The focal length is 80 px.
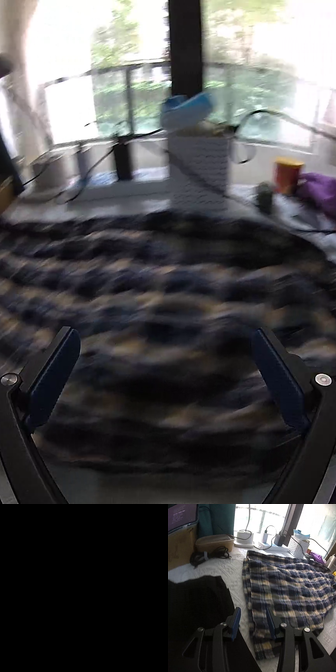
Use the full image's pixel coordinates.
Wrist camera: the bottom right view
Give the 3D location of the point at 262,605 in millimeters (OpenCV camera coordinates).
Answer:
(22, 36, 161)

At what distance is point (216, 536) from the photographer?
0.262m

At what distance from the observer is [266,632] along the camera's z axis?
4.77 inches

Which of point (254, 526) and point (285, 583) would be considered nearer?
point (285, 583)

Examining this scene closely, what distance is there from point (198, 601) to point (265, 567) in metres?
0.189

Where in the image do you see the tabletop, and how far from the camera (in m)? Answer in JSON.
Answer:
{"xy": [223, 568], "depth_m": 0.223}

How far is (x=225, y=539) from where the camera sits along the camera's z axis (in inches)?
9.98

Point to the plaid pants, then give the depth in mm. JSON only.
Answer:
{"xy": [286, 586], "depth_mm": 194}

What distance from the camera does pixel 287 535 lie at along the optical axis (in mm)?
398

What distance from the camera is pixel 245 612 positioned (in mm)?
154

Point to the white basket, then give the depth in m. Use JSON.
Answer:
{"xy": [298, 547], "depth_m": 0.346}

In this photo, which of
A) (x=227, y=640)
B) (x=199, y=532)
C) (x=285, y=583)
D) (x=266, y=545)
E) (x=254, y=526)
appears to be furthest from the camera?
(x=254, y=526)

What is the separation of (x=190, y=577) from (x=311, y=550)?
74.0 centimetres

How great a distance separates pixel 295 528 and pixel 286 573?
16.00 inches

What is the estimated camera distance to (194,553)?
0.198 m

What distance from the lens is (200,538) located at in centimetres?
24.2

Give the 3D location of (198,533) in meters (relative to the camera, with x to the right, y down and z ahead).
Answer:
(-0.242, -0.246, 0.230)

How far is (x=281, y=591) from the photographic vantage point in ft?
0.619

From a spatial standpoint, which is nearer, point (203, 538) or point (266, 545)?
point (203, 538)

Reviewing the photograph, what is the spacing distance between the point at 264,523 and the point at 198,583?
2.047m
